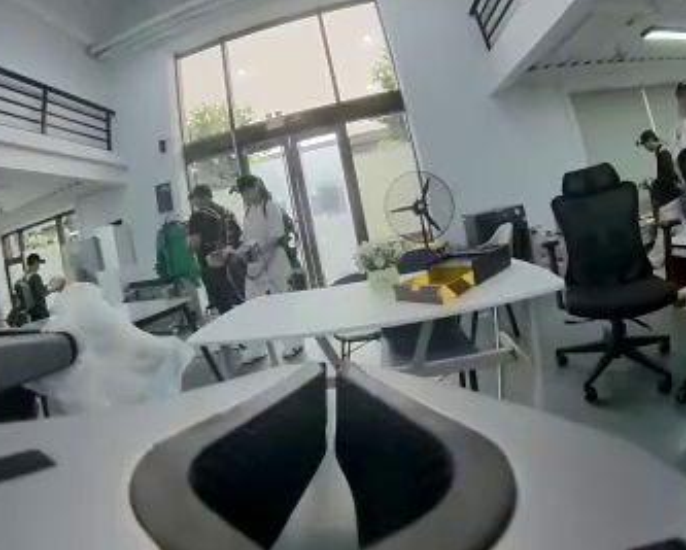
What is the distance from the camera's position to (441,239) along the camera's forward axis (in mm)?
3872

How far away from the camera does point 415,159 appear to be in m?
4.01

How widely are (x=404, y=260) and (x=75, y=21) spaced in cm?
603.0

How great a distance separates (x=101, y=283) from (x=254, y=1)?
4920 millimetres

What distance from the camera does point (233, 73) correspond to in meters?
4.04

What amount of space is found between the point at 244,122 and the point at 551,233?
454.3cm

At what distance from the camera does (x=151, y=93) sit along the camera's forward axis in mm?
3952

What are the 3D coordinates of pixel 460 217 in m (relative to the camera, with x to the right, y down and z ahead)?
(1.535, -0.717, 3.857)

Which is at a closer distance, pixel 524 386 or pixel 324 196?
pixel 524 386

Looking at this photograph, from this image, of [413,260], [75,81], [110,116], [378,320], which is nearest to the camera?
[378,320]

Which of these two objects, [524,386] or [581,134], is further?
[581,134]

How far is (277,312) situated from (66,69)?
5.39 metres

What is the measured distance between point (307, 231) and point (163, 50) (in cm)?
392.7

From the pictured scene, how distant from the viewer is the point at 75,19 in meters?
2.86

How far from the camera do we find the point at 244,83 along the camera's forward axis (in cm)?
404.9

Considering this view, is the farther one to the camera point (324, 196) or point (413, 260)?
point (324, 196)

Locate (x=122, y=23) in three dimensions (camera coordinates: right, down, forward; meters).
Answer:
(-3.846, -4.123, 3.508)

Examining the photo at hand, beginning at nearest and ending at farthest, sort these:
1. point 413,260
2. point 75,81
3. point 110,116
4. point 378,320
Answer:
point 378,320 < point 413,260 < point 75,81 < point 110,116

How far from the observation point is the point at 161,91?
3.94m

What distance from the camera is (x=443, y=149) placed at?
3.76 meters

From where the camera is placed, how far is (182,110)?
4215 mm

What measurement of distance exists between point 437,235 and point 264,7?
4267mm

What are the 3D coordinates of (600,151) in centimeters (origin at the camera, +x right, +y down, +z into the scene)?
(371.5, -159.2, 346.7)
